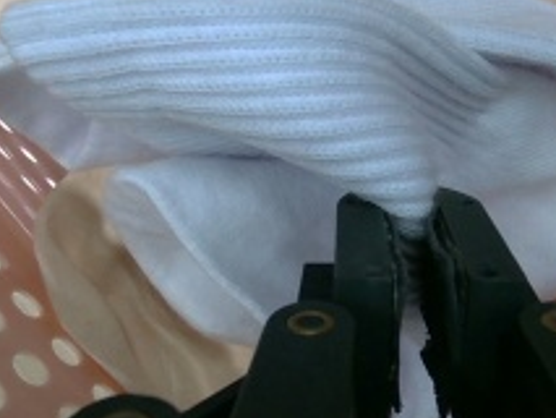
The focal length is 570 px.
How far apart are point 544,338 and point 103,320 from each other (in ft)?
0.38

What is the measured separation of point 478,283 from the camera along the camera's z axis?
7.2 cm

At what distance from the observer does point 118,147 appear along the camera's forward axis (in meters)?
0.12

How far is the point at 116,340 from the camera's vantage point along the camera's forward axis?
15.1 centimetres

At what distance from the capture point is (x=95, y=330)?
150mm

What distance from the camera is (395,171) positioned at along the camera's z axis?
0.09 metres

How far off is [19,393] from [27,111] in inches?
2.24

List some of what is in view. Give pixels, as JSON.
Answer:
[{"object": "white ribbed sock", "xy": [351, 82]}]

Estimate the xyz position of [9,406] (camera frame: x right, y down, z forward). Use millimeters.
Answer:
(-51, 38, 118)

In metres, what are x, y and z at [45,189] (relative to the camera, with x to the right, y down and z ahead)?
(-0.064, -0.006, 0.168)

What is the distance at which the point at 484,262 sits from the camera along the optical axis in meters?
0.08

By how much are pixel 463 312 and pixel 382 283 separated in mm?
12

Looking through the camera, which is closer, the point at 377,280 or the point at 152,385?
the point at 377,280

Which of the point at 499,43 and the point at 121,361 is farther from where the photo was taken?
the point at 121,361

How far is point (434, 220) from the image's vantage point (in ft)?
0.31

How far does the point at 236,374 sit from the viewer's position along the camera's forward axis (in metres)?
0.16

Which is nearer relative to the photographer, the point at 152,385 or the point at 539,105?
the point at 539,105

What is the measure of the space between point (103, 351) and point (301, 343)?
9.6 centimetres
